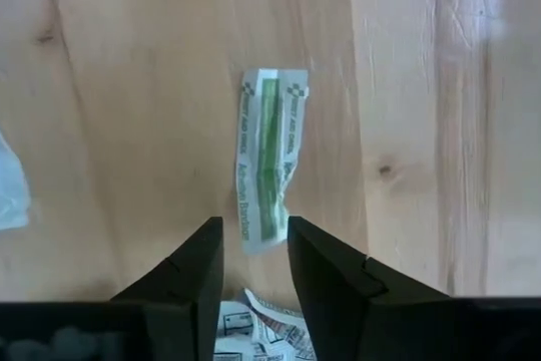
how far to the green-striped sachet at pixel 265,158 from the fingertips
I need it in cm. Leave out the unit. 2.5
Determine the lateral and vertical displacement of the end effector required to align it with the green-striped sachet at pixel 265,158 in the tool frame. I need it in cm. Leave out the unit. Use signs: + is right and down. [0.1, -2.3]
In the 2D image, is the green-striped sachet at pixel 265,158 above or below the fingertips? above
